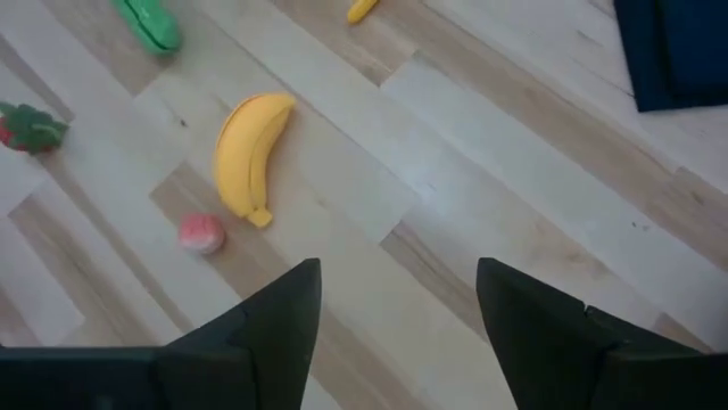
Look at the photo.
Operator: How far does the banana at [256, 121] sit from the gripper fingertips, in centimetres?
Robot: Close to 18.0 centimetres.
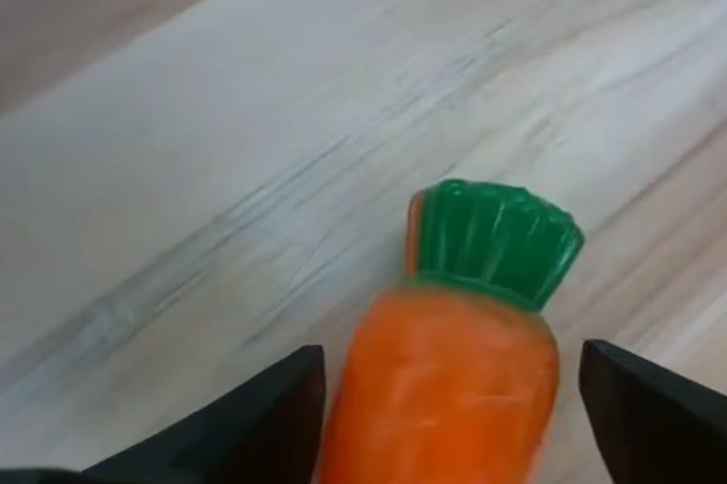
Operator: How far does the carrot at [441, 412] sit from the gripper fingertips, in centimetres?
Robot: Close to 2.6 centimetres.
